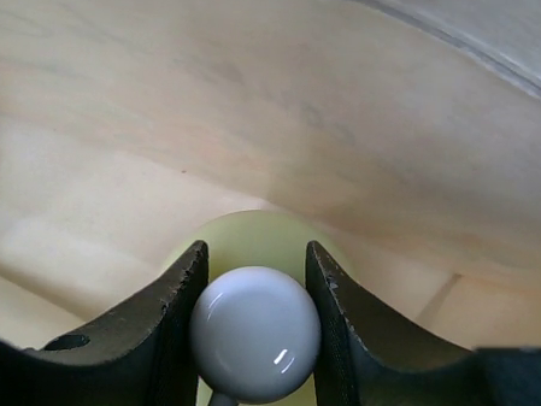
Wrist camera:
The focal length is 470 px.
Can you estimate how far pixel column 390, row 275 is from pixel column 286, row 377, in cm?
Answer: Best guess: 18.1 centimetres.
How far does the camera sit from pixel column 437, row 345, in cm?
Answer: It's 7.5 centimetres away.
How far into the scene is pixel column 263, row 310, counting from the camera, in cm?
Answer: 10.6 centimetres or so.
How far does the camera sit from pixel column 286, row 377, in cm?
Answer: Roughly 10.2 centimetres.
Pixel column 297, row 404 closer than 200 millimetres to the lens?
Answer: Yes.
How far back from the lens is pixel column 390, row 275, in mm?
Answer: Maybe 271 millimetres.
